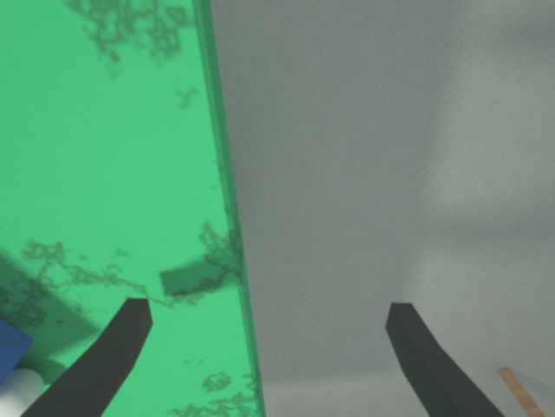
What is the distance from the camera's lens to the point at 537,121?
0.923 metres

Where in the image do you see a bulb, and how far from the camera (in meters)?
(19, 392), 0.147 meters

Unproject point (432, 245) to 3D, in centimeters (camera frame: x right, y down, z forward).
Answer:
(55.5, 13.2, 112.7)

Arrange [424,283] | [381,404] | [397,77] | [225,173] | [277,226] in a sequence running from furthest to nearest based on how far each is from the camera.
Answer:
[381,404] → [424,283] → [277,226] → [397,77] → [225,173]

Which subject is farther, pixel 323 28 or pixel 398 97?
pixel 398 97

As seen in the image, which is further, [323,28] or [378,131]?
[378,131]

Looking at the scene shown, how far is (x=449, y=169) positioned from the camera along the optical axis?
0.984 meters

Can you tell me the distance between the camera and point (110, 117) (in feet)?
0.341

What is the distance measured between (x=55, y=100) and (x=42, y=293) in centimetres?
8.8

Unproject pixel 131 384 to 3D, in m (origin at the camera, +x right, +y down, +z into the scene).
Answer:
(-0.081, 0.097, 0.173)

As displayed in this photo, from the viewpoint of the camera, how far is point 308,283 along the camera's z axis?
3.880 ft

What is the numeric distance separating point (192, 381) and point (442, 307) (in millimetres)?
1362

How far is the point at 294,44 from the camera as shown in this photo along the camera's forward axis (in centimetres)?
78.9

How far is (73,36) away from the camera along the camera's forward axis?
3.63 inches

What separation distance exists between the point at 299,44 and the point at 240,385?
80.0 centimetres

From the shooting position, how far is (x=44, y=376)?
16.6cm

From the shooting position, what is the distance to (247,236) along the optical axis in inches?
41.87

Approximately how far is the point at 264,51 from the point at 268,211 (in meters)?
0.464
